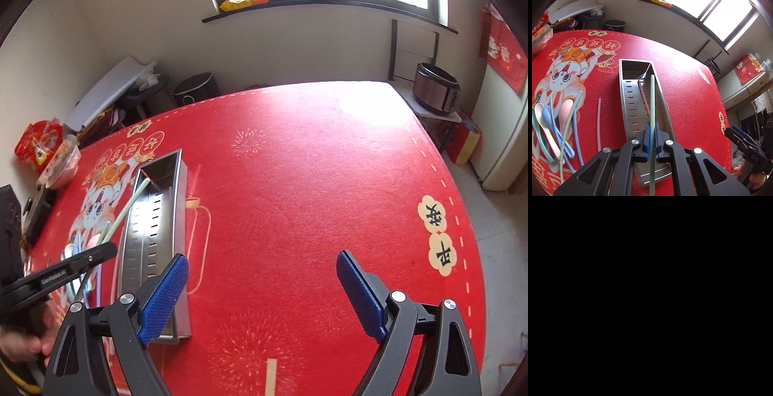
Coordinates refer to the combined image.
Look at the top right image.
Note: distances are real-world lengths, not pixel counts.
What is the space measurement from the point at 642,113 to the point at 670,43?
3.865 feet

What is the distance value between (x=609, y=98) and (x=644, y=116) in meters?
0.090

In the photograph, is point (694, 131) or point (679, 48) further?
point (679, 48)

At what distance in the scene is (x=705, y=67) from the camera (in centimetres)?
51.0

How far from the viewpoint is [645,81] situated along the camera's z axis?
259mm

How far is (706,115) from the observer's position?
0.986 feet

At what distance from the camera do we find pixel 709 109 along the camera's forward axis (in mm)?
327

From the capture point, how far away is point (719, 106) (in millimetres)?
379

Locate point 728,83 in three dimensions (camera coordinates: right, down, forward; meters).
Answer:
(1.394, -0.294, 1.233)

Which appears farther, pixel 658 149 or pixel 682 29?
pixel 682 29

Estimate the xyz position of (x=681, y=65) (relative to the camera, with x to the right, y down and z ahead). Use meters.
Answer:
(0.132, -0.157, 0.381)

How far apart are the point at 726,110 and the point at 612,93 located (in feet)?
7.427

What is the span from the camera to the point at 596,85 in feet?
0.646

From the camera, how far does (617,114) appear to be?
0.189 meters

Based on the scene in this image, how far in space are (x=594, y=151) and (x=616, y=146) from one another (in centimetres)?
4.9

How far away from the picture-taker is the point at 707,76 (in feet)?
1.498

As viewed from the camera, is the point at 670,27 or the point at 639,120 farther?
the point at 670,27
